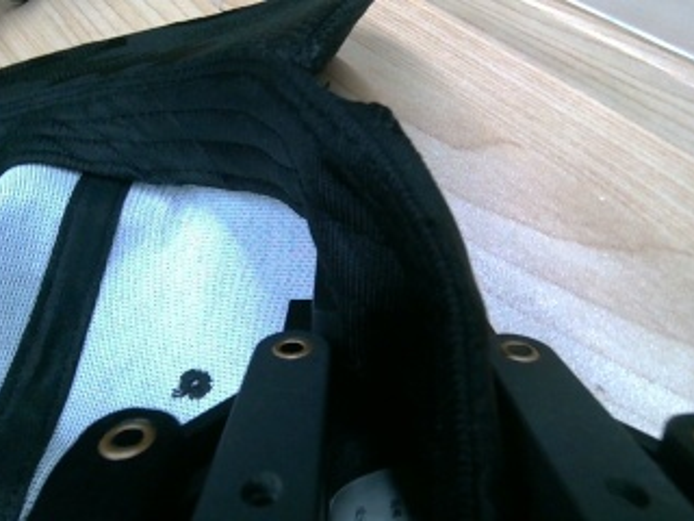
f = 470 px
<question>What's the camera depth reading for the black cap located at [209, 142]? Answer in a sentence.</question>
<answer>The z-distance from the camera to the black cap located at [209, 142] is 0.128 metres.</answer>
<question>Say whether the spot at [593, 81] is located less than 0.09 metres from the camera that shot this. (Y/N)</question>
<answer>N.</answer>
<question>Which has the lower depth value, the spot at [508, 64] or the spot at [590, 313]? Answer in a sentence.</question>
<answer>Between the spot at [508, 64] and the spot at [590, 313], the one that comes first in depth is the spot at [590, 313].</answer>
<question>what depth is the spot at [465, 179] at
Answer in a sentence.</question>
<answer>The camera sees the spot at [465, 179] at a depth of 0.141 metres.</answer>
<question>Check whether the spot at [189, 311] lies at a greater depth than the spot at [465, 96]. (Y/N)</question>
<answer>N.</answer>
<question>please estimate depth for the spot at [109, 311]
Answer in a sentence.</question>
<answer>The depth of the spot at [109, 311] is 0.116 metres.</answer>
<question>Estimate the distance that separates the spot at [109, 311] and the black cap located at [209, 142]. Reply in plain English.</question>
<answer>Straight-line distance, the spot at [109, 311] to the black cap located at [209, 142]: 0.051 metres.</answer>
